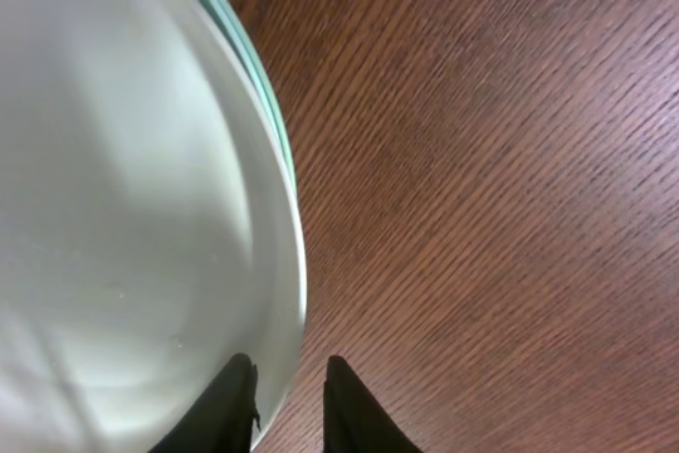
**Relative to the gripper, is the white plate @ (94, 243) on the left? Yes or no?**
yes

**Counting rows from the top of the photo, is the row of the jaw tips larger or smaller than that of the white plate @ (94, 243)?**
Larger.

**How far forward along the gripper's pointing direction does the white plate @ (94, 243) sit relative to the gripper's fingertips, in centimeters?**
5.2 cm.

